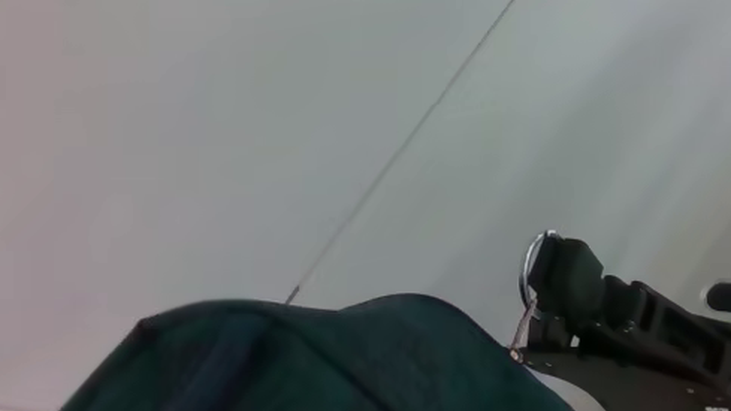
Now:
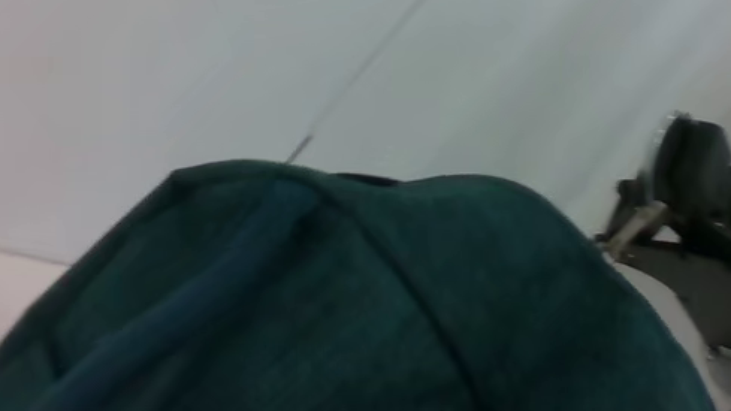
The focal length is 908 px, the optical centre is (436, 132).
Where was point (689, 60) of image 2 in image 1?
[669, 187]
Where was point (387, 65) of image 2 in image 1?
[372, 206]
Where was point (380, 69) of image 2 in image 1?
[365, 210]
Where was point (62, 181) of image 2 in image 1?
[64, 333]
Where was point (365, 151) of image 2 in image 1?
[354, 290]
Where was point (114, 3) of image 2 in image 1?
[115, 165]
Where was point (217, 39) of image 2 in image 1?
[210, 191]
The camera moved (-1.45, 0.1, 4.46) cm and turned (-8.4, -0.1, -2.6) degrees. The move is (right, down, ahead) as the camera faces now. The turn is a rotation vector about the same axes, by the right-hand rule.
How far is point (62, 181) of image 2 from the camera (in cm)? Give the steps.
Same point in image 1: (64, 333)
Lens distortion: small
Corrected for the turn = (64, 333) rotated by (8.4, 0.1, 2.6) degrees = (68, 180)
Shift in x = 68 − 62 = 6 px, too small to triangulate
Depth ≈ 52.2 cm
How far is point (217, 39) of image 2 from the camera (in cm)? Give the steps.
Same point in image 1: (210, 191)
Lens distortion: small
Corrected for the turn = (210, 191) rotated by (8.4, 0.1, 2.6) degrees = (212, 47)
Shift in y = 47 − 39 = 8 px, too small to triangulate
Depth ≈ 54.2 cm
